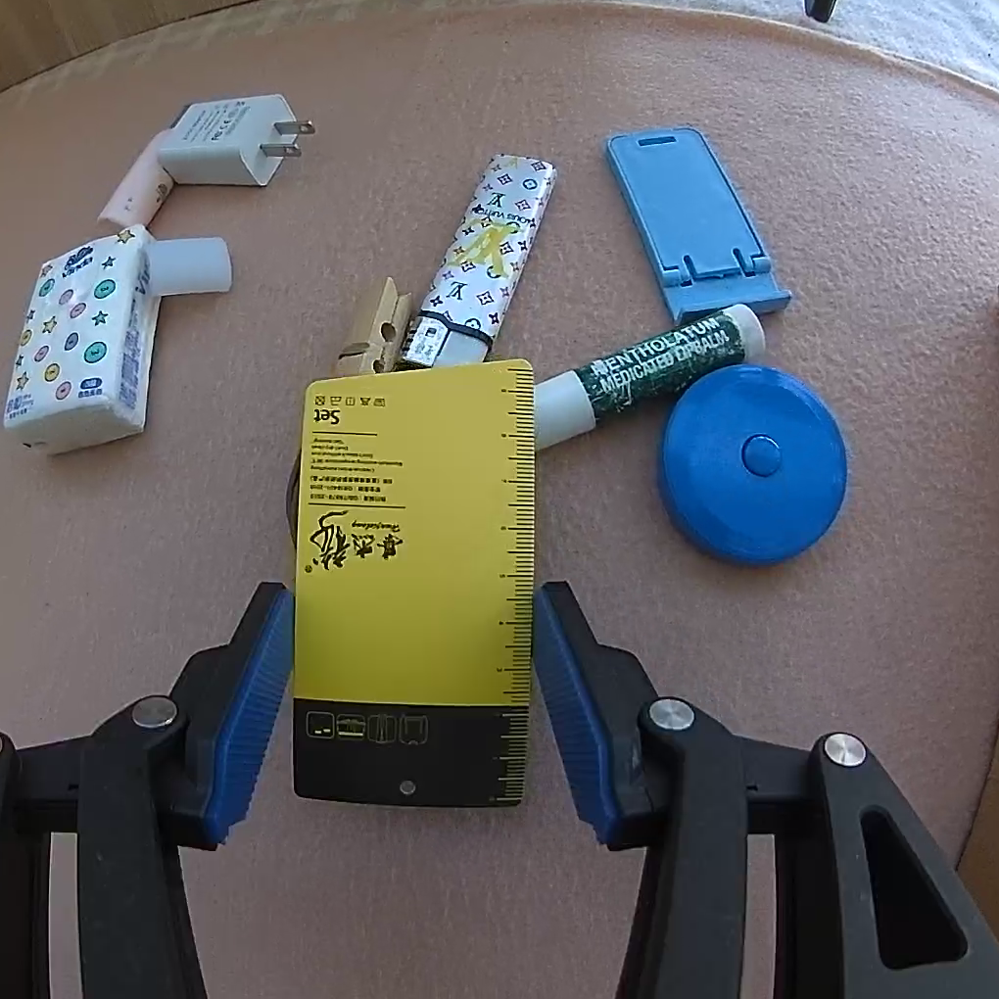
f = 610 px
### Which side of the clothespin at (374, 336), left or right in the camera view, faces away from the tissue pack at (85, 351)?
right

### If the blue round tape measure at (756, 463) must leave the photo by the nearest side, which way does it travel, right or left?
right

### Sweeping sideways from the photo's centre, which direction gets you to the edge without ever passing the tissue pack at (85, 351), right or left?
right

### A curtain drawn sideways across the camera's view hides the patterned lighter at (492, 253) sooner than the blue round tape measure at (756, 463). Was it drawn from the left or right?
left

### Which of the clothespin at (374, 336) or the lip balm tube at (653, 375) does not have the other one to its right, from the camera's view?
the lip balm tube

